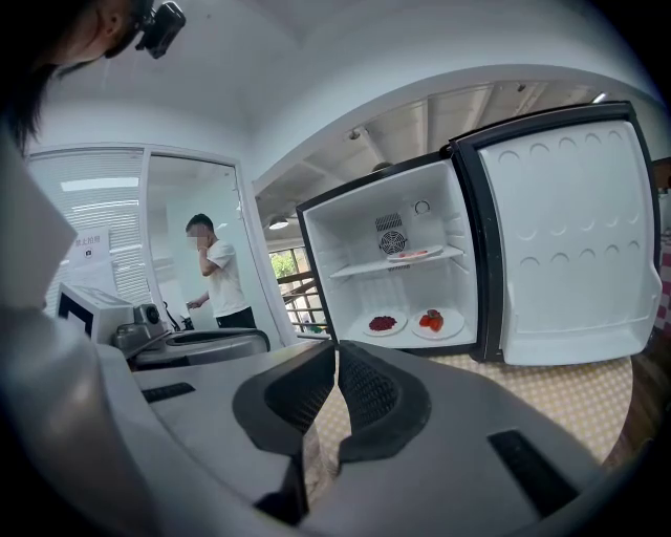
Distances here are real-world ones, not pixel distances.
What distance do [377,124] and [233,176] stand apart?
293.9 cm

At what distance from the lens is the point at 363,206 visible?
461 millimetres

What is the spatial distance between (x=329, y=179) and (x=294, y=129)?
2.880 meters

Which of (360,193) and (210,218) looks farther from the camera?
(210,218)

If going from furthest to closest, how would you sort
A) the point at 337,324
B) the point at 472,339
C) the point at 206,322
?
the point at 206,322 → the point at 337,324 → the point at 472,339

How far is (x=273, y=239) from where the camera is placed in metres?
3.668

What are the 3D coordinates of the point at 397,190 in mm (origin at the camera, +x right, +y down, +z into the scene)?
(158, -195, 376)

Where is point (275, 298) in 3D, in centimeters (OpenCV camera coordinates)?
(-63.3, 34.1, 154.0)

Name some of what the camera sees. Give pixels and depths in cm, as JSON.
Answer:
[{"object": "plates", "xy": [397, 326], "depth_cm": 44.7}]

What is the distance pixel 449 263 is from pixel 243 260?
162.8 centimetres

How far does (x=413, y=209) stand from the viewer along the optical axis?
47.2 cm

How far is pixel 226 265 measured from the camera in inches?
47.12

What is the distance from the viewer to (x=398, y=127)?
8.726 feet

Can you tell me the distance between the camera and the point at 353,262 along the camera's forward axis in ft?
1.979

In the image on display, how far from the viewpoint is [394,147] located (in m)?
3.319

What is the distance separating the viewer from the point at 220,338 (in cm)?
9.9

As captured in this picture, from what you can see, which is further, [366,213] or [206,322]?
[206,322]

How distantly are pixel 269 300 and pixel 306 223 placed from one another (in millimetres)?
1370
